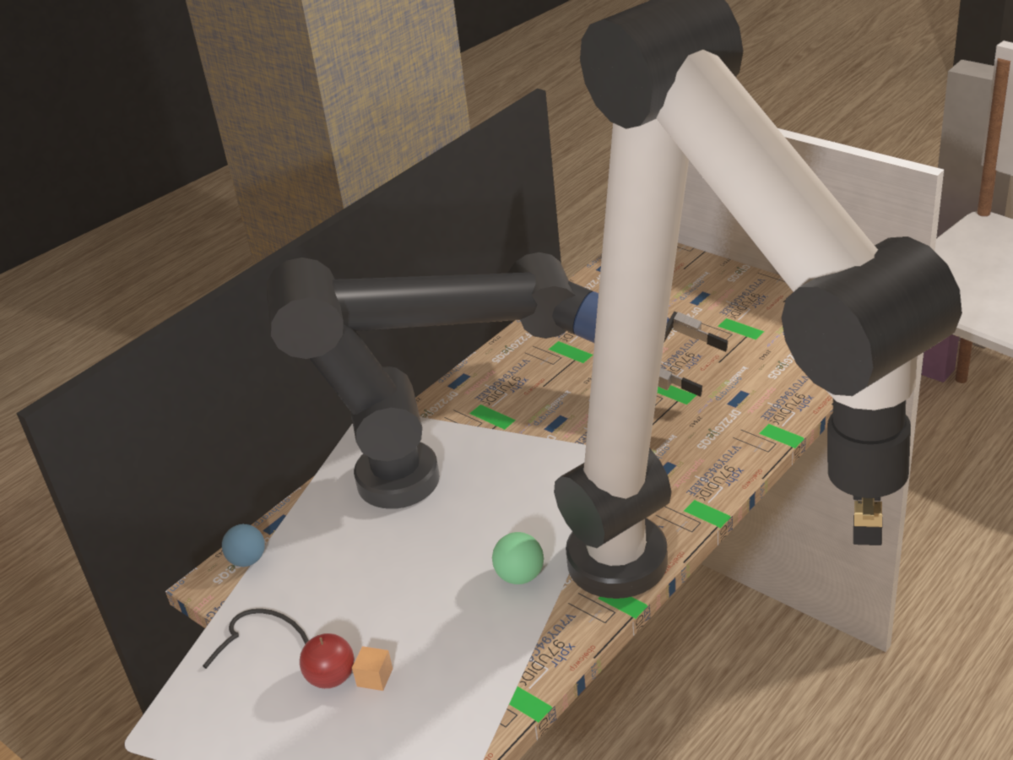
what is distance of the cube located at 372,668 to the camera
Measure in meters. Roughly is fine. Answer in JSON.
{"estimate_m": 1.6}
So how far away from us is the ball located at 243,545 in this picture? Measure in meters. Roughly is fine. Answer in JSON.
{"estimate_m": 1.7}
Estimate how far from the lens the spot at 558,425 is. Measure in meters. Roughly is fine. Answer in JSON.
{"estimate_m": 1.9}
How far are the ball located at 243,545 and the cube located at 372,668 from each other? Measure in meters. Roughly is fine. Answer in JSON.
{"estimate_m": 0.3}
